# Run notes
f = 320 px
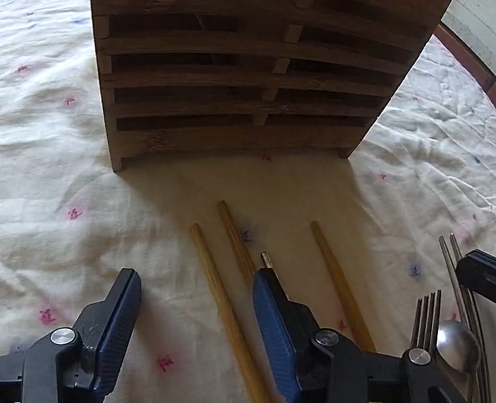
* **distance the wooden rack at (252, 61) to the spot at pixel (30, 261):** 4.7 inches
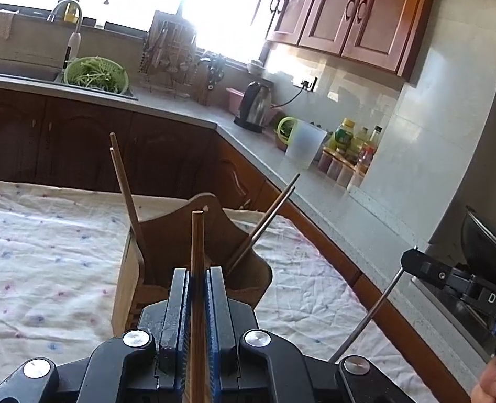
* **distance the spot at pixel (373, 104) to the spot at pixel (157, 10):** 45.9 inches
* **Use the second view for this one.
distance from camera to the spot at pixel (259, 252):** 25.5 inches
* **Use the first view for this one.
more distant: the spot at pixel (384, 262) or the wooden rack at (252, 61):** The spot at pixel (384, 262)
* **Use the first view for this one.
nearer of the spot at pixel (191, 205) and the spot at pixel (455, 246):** The spot at pixel (191, 205)
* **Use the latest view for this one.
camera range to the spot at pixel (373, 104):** 53.0 inches
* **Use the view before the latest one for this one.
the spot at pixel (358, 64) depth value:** 5.1 inches
